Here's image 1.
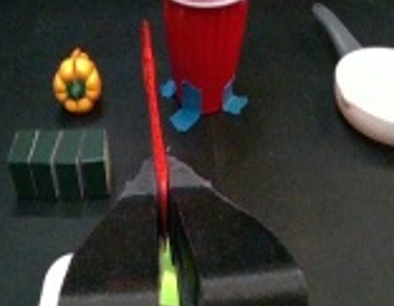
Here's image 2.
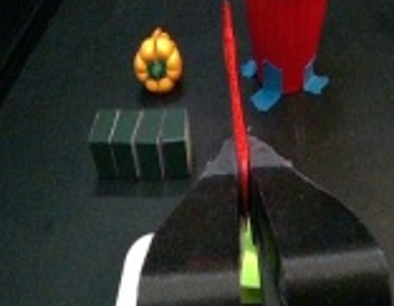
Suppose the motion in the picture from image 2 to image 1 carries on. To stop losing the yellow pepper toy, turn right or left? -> left
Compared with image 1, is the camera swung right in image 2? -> no
